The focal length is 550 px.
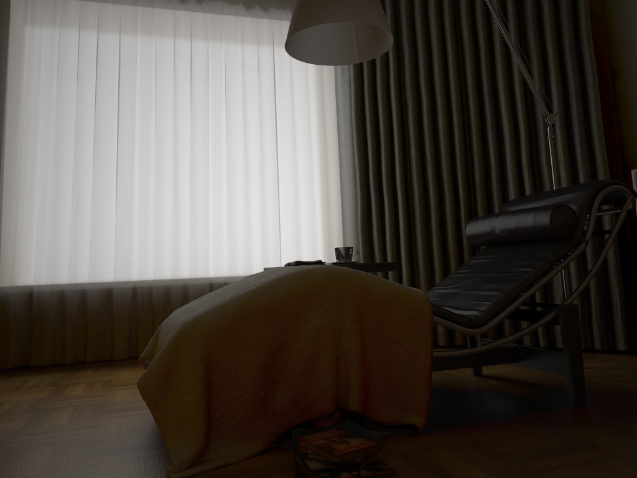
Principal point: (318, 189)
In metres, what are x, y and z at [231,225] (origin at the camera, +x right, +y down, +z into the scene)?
(-0.54, 0.23, 3.44)

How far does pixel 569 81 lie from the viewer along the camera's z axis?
123 inches

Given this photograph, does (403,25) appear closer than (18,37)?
No

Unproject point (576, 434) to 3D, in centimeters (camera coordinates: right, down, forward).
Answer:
(74, 70, 158)

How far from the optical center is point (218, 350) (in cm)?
154

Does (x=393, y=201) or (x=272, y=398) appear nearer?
(x=272, y=398)

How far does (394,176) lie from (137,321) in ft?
5.98

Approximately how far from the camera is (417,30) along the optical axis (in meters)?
3.57

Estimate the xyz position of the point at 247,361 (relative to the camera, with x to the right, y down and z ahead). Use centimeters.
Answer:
(-20, 49, 156)

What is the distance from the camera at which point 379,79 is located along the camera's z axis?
143 inches

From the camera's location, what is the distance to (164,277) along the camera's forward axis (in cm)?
330

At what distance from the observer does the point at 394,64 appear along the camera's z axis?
3601 millimetres

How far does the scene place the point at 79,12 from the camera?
133 inches

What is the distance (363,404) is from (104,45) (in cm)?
277

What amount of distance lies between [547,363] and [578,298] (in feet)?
3.55

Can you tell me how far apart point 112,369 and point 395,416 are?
198cm

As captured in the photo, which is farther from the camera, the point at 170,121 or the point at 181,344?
the point at 170,121

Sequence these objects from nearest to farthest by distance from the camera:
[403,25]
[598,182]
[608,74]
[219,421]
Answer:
1. [219,421]
2. [598,182]
3. [608,74]
4. [403,25]

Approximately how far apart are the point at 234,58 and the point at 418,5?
4.11ft

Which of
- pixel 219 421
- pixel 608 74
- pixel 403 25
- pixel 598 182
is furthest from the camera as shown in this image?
pixel 403 25

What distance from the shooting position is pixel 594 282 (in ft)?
9.56

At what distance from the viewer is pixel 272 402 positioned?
5.16 feet

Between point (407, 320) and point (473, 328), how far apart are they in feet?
0.86
